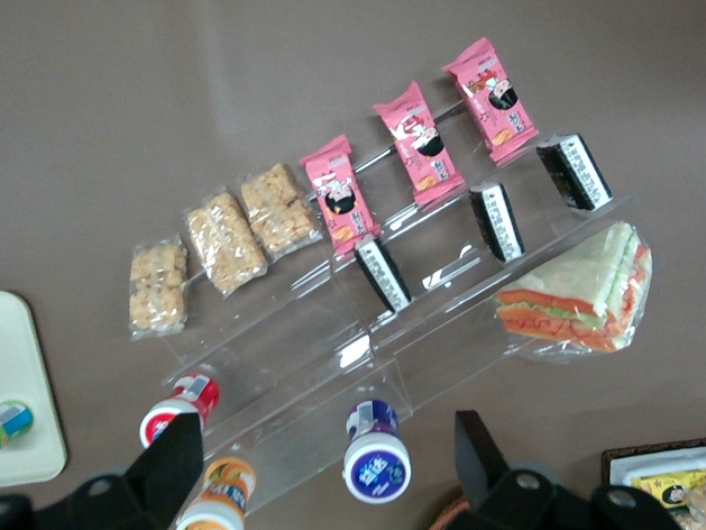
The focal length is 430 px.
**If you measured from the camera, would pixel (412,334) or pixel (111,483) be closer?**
Pixel (111,483)

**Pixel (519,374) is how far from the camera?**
58.1 centimetres

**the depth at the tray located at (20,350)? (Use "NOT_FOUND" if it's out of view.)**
57.3 centimetres

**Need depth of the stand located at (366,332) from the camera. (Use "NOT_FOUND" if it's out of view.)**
57.0 centimetres

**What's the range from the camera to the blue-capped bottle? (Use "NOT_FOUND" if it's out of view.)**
34.9 centimetres

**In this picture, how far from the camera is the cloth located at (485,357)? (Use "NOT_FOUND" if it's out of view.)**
NOT_FOUND

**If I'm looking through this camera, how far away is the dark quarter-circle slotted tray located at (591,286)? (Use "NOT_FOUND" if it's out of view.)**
NOT_FOUND

